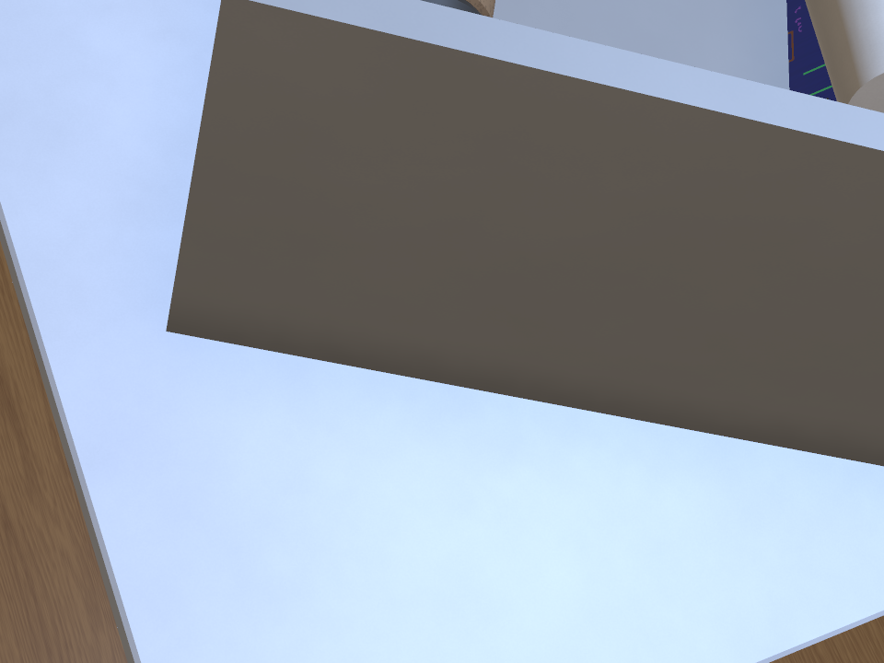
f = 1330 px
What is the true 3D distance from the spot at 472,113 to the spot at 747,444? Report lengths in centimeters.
26.6
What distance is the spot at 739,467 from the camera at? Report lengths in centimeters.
58.8
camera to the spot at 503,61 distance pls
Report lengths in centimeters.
36.8
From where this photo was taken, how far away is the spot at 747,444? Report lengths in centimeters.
59.4
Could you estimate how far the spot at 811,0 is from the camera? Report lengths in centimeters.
56.4
